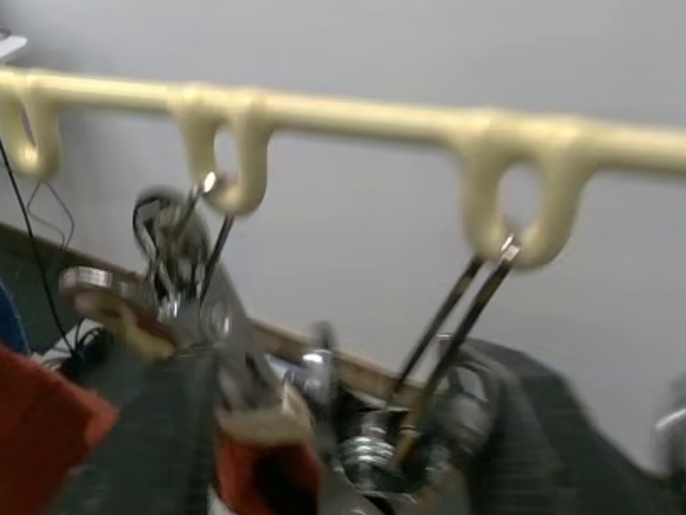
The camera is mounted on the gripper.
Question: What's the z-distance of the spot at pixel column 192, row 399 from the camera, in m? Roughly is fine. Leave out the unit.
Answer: 0.08

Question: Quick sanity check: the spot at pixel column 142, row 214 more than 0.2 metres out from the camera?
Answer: No.

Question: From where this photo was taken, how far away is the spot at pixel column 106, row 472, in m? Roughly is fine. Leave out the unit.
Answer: 0.07

